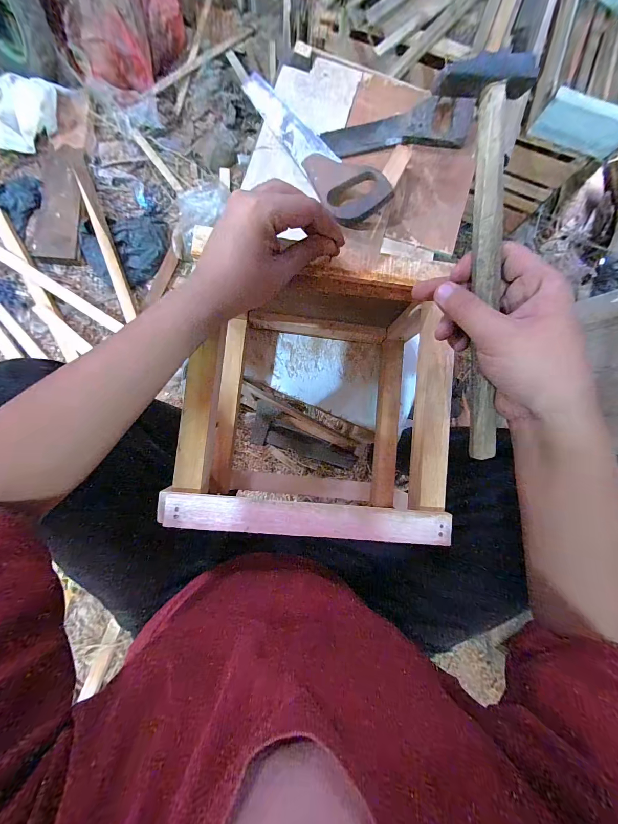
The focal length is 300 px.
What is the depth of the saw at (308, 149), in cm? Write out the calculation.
Edges: (226, 53), (381, 209)
Real size ≈ 38.0 cm
Size in the image = sqrt((381 - 226)^2 + (209 - 53)^2) = 220 px
Distance from the camera = focal length * real size / size in the image = 300 * 38.0 / 220 = 51.8 cm
